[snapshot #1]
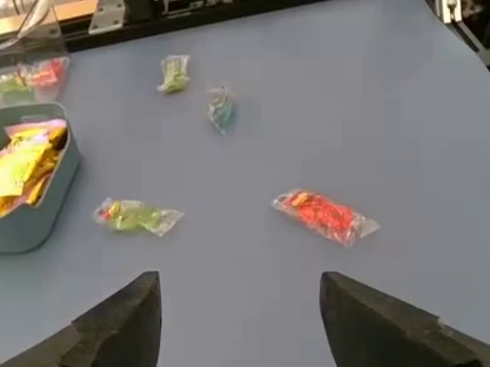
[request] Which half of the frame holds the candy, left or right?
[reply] Right
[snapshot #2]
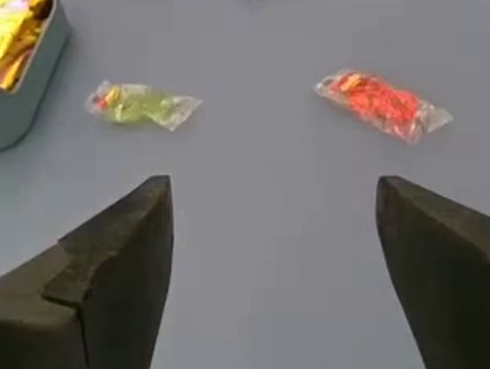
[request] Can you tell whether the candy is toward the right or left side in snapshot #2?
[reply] Right
